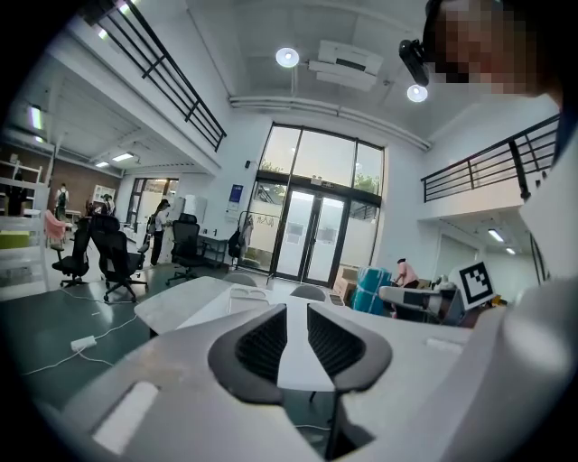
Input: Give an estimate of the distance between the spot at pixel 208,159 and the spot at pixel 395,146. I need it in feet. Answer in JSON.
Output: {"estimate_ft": 16.1}
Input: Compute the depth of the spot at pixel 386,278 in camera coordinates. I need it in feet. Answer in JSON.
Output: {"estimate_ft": 6.6}
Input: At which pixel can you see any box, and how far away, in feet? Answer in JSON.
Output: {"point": [246, 293], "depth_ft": 2.2}
